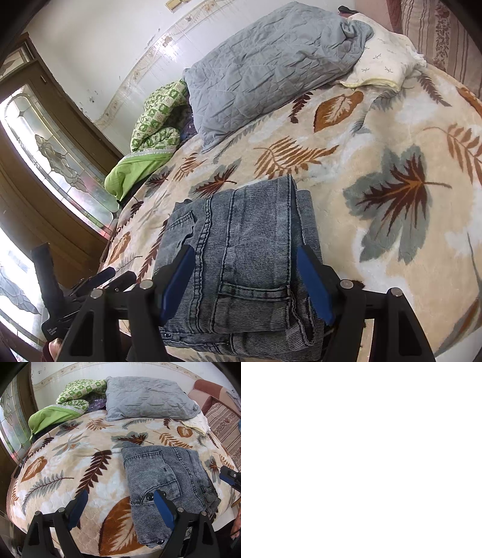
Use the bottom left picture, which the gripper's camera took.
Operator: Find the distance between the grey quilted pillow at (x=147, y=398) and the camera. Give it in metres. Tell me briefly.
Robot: The estimated depth of the grey quilted pillow at (x=147, y=398) from the camera is 0.404 metres.
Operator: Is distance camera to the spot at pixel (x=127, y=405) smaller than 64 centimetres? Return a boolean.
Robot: true
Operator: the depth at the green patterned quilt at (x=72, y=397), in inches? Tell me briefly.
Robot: The green patterned quilt at (x=72, y=397) appears at a camera distance of 16.3 inches.
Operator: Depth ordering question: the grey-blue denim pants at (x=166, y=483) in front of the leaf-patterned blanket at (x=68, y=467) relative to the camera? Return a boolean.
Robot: true
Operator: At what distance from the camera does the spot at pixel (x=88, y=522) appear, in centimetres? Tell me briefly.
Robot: The camera sees the spot at pixel (x=88, y=522) at a depth of 15.6 centimetres.
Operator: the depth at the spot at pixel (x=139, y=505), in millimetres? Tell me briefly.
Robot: The distance from the camera to the spot at pixel (x=139, y=505) is 148 millimetres.
